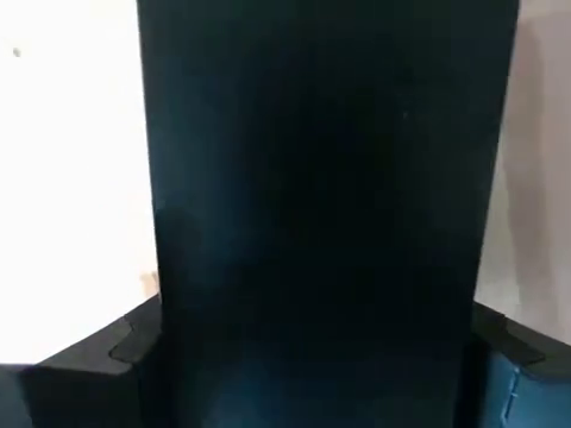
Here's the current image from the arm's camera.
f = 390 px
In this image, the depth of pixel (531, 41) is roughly 11.3cm.
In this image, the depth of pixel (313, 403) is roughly 6.9cm.
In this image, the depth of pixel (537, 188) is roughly 12.0cm.
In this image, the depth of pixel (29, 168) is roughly 15.1cm.
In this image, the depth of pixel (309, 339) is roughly 6.5cm.
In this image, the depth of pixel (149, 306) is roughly 7.7cm.
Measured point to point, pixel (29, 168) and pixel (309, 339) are 14.4cm apart.
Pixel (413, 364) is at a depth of 6.7cm.
